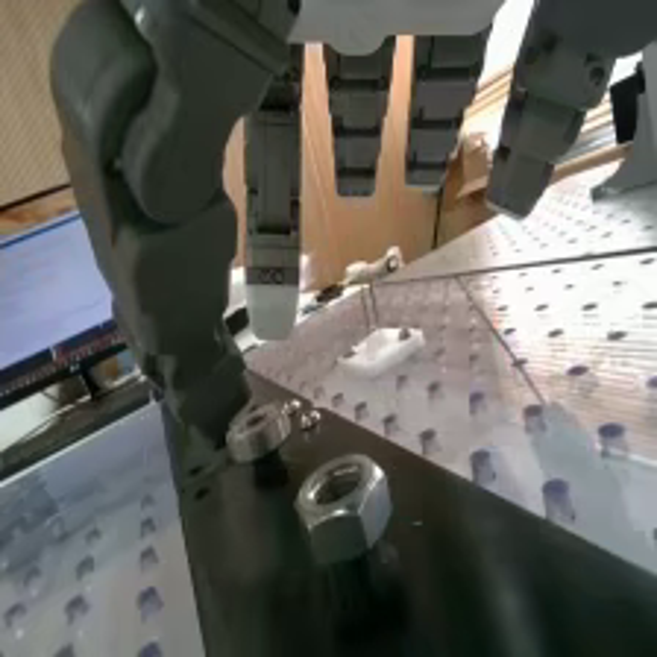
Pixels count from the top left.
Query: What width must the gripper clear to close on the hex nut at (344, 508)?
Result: Approximately 1.8 cm
